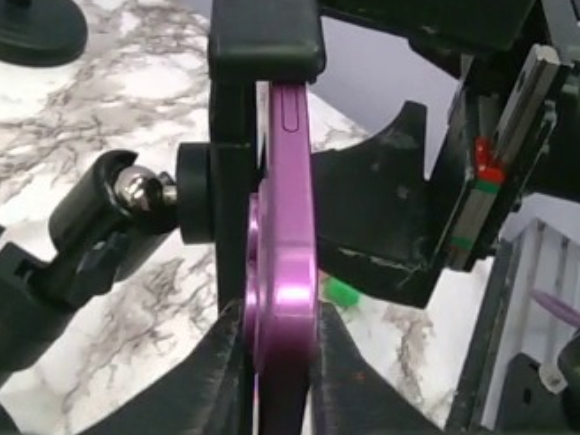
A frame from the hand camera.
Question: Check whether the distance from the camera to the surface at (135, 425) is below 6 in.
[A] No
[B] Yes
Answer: B

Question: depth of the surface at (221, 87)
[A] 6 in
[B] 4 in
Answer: A

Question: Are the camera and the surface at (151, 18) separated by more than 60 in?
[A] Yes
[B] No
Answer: B

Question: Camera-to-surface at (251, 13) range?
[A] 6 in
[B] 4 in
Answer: A

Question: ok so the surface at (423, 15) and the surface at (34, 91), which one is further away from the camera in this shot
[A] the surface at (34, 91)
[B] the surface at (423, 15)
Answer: A

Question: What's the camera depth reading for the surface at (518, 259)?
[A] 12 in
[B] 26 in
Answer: B

